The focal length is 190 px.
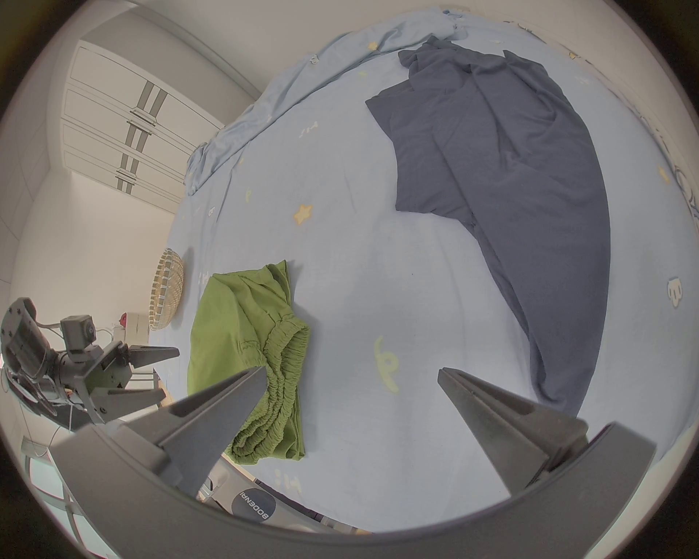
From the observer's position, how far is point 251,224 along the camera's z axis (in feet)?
1.12

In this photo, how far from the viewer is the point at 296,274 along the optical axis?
0.804ft

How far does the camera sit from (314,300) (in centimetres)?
22.1

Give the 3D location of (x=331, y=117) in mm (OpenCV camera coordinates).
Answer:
(-38, -337, 316)

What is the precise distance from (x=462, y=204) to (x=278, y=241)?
253 mm

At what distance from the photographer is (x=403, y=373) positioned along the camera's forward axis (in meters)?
0.15

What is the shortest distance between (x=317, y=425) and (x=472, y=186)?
0.30 metres

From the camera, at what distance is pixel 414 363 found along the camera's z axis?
153mm

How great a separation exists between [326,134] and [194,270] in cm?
50.3

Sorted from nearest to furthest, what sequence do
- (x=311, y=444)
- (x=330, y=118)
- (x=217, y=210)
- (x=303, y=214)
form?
(x=311, y=444) < (x=303, y=214) < (x=330, y=118) < (x=217, y=210)

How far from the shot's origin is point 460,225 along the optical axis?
160 millimetres

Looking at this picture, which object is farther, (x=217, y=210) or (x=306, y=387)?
(x=217, y=210)

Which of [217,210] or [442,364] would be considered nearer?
[442,364]

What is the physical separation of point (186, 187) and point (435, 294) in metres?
1.33

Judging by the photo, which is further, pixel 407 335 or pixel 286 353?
pixel 286 353

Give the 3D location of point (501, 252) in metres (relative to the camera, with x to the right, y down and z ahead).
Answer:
(0.120, -0.022, 0.125)

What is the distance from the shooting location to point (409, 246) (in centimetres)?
18.1

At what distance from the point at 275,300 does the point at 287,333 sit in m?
0.06

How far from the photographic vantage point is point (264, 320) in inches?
8.07

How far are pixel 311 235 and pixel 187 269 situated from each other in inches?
21.30

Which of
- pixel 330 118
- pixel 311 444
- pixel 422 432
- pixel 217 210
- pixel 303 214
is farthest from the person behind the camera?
pixel 217 210

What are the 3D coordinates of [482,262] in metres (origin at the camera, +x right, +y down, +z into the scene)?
(0.116, -0.014, 0.144)

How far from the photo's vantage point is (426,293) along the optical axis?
163 millimetres
